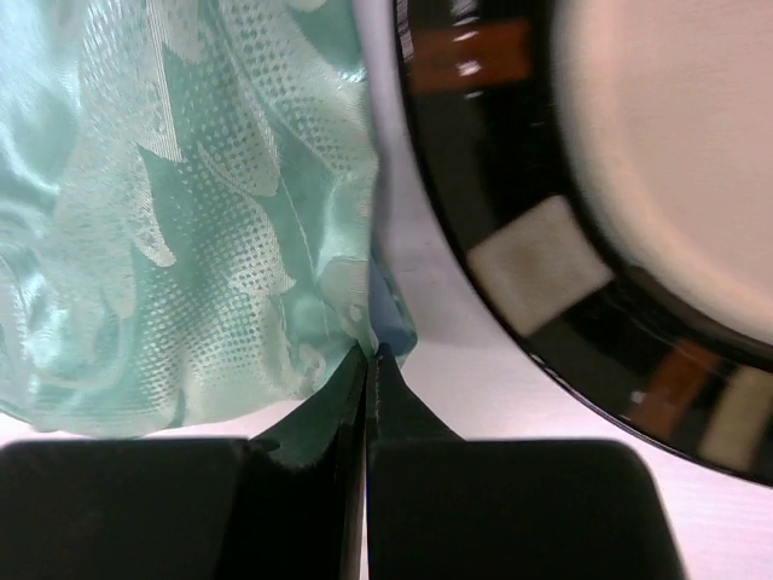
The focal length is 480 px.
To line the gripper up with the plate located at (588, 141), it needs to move 5.3 cm to the right.
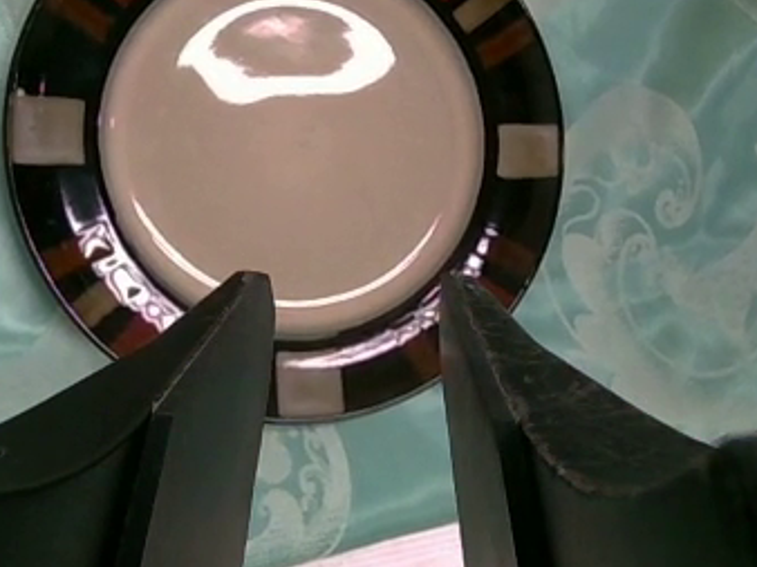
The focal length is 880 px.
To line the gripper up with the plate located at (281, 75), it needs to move 3.6 cm to the left.
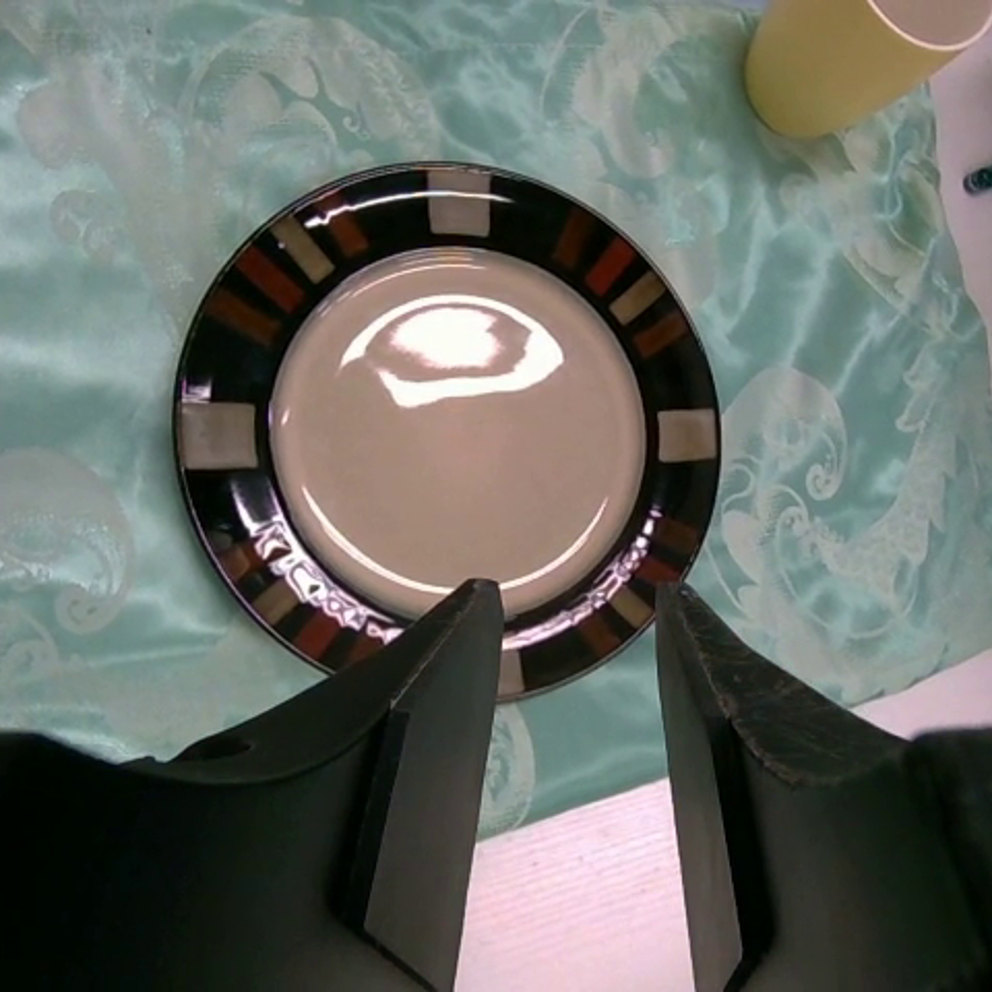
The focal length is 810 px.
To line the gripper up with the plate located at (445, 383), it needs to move 6.2 cm to the left.
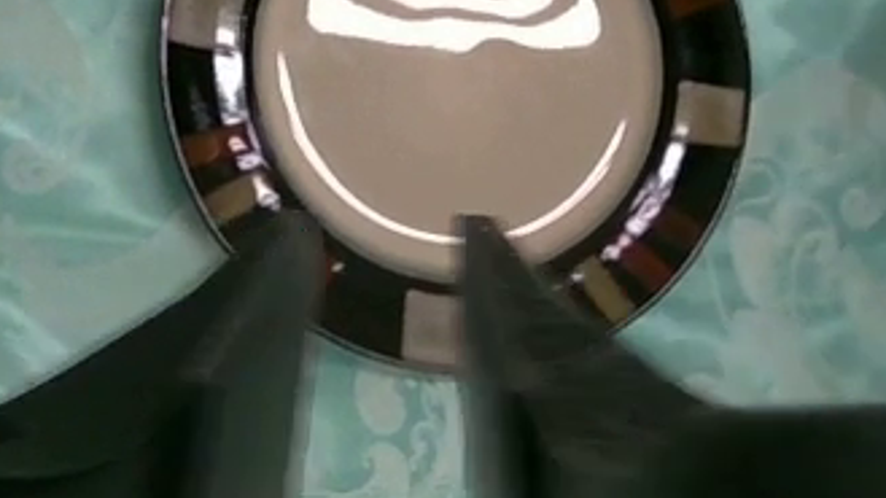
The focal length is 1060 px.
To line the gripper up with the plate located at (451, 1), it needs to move 1.8 cm to the right.
